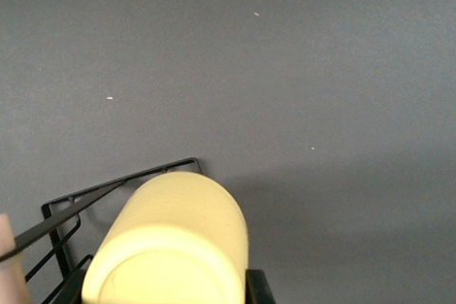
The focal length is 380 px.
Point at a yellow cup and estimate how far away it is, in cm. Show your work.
Position in the image: (165, 291)
Opposite edges: (87, 273), (243, 283)
Size in the image = sqrt((243 - 87)**2 + (283 - 273)**2) = 156 px
Physical size ~ 5.4 cm
Distance = focal length * physical size / size in the image = 380 * 5.4 / 156 = 13.2 cm
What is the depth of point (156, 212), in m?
0.141
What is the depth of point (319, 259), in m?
0.296
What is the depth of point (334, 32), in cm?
28.1
